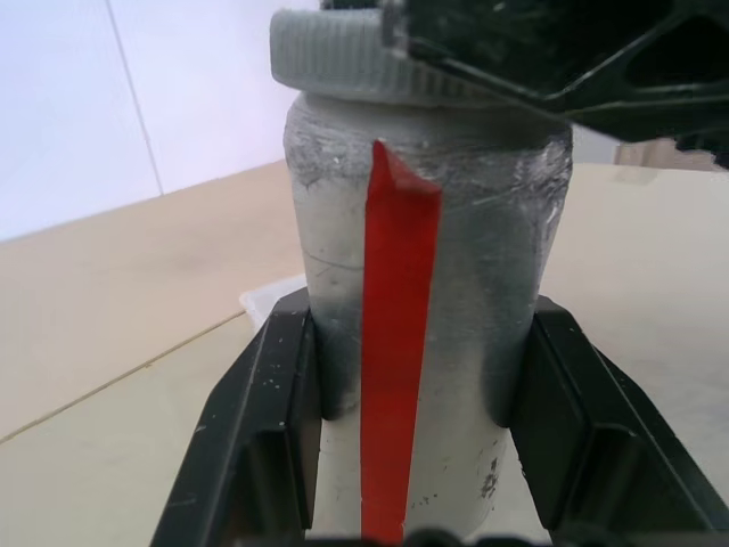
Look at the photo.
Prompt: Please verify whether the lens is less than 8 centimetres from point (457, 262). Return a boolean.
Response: true

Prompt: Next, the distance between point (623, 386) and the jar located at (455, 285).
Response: ~2.9 centimetres

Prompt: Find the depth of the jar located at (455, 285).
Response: ~6.3 centimetres

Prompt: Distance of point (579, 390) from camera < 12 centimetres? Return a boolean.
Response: true

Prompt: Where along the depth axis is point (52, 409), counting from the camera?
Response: ~24.7 centimetres

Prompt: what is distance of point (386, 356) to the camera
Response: ~6.6 centimetres

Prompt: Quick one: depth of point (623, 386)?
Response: ~6.5 centimetres

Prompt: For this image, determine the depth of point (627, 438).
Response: ~6.0 centimetres

